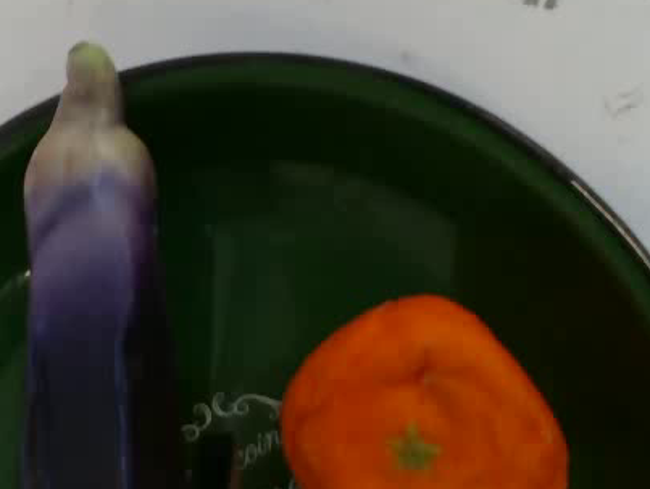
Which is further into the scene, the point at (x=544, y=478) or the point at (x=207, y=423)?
point at (x=207, y=423)
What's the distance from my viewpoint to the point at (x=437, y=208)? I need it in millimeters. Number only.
241
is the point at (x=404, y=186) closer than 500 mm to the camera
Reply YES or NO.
YES
